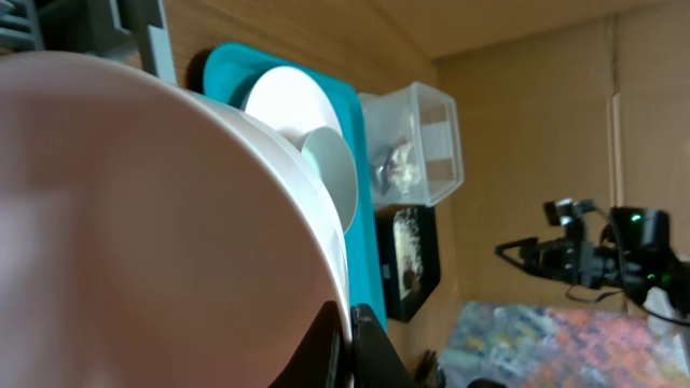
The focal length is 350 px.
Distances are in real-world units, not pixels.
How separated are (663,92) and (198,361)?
3.764 ft

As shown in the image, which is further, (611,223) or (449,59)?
(449,59)

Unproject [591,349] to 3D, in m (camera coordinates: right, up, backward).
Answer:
(0.716, -0.451, -1.011)

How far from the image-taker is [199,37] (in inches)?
11.88

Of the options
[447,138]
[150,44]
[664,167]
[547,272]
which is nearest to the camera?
[150,44]

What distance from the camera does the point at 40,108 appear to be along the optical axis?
0.101 m

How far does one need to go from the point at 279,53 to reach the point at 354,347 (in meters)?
0.390

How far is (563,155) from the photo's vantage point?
3.190 ft

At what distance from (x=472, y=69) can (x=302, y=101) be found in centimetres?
84.0

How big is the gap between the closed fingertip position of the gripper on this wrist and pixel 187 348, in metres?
0.091

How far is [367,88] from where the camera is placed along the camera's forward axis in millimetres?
612

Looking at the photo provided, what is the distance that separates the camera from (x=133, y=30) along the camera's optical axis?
6.33 inches

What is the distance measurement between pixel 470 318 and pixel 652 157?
0.691 metres

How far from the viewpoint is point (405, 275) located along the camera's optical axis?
68.4 cm

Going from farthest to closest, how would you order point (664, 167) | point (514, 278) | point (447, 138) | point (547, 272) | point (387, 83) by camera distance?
point (514, 278) → point (664, 167) → point (447, 138) → point (387, 83) → point (547, 272)

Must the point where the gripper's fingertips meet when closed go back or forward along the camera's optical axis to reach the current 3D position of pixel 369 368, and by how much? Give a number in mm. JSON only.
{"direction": "back", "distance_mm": 35}

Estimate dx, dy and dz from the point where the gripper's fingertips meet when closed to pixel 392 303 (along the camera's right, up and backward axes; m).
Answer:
(0.077, -0.141, -0.469)

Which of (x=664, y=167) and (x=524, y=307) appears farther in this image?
(x=524, y=307)

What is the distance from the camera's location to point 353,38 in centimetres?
57.9

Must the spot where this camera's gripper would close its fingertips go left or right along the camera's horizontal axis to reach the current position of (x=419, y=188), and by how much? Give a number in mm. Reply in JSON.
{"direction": "right", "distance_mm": 109}

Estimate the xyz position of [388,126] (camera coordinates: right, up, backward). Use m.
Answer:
(0.065, 0.105, -0.538)

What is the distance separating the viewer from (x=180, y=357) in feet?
0.484

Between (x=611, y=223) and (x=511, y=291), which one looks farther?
(x=511, y=291)

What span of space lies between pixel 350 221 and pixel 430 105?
438 mm

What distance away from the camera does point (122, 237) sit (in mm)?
142

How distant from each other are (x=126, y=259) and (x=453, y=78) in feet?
3.669

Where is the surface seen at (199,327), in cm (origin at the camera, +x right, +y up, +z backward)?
(-6.3, -5.7, -15.0)
